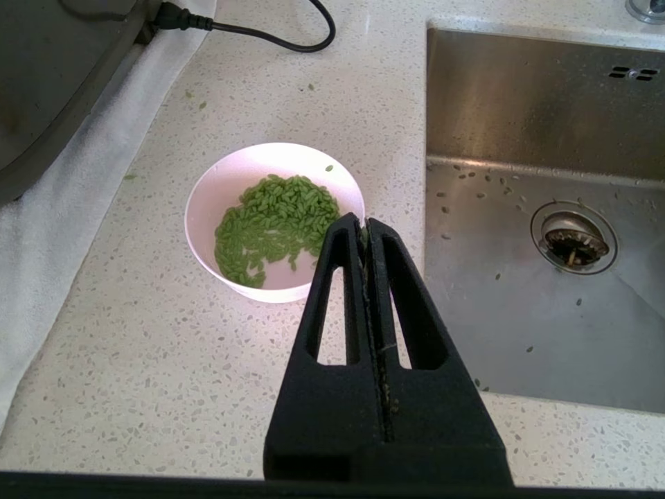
which is nearer, the spot at (x=253, y=294) or the spot at (x=603, y=177)
Answer:
the spot at (x=253, y=294)
the spot at (x=139, y=224) or the spot at (x=647, y=159) nearer to camera
Answer:
the spot at (x=139, y=224)
Distance of the spot at (x=659, y=181) from the lens? Answer in mm. Roughly is fine. Don't use digits.
Answer:
six hundred fifty millimetres
